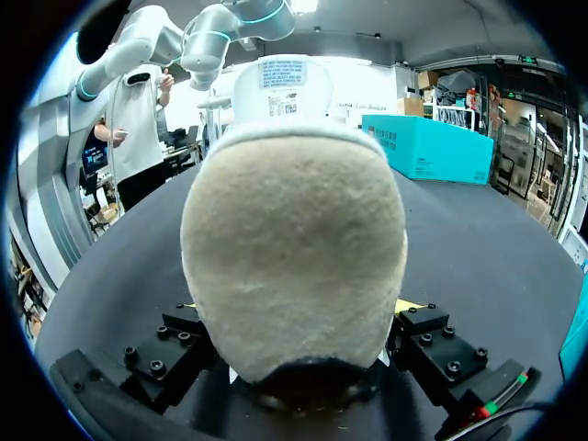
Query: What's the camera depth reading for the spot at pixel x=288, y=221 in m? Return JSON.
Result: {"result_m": 0.05}
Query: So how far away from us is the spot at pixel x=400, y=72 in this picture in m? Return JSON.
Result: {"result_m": 3.19}
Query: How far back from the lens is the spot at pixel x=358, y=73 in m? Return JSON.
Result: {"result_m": 3.16}
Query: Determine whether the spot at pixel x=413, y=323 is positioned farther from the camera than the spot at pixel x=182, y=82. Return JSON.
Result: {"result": false}
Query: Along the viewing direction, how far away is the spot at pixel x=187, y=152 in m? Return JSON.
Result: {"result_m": 1.62}
